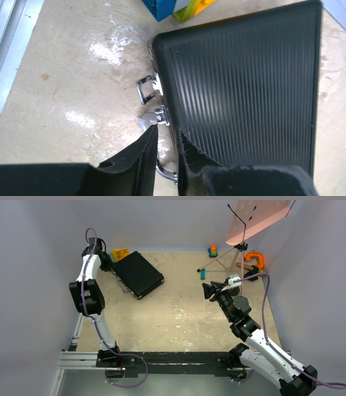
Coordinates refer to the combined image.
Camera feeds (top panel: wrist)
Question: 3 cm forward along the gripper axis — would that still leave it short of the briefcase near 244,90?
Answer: Yep

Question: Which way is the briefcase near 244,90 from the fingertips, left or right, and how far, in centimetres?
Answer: 9.1 cm to the right

